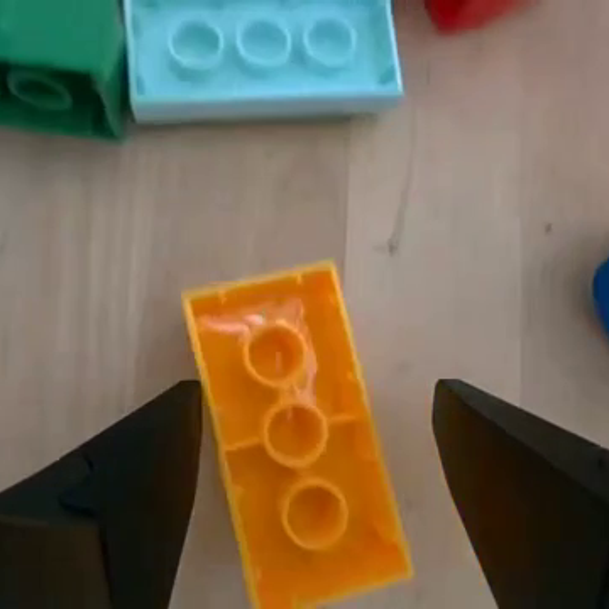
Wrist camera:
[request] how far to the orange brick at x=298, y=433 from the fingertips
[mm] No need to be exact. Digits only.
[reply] 8
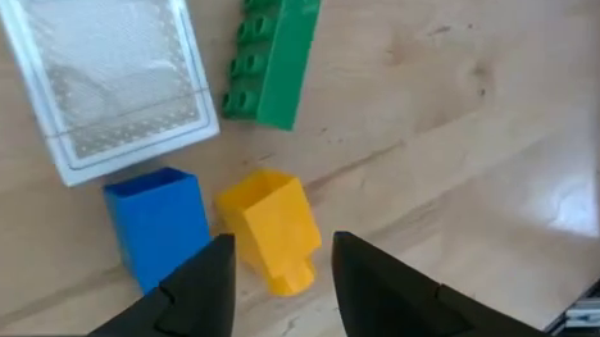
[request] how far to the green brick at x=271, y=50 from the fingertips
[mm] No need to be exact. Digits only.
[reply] 92
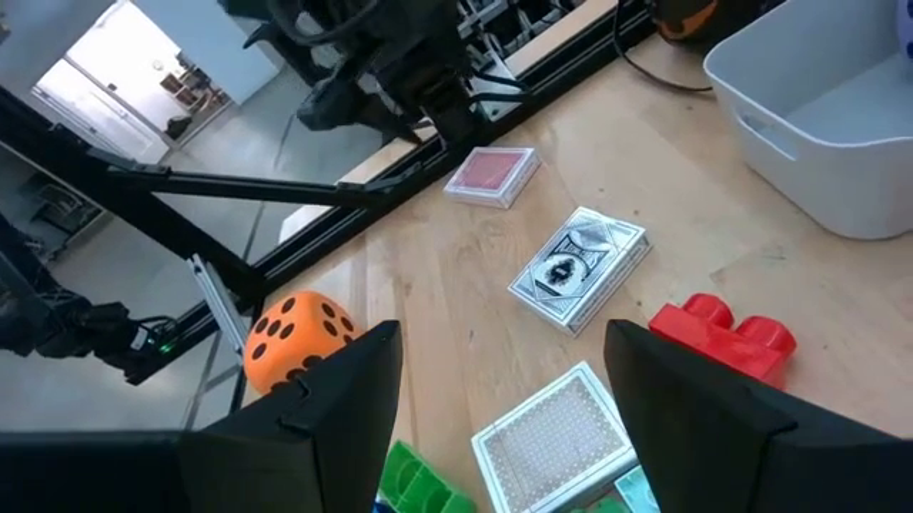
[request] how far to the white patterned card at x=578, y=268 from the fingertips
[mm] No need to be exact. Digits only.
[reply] 235
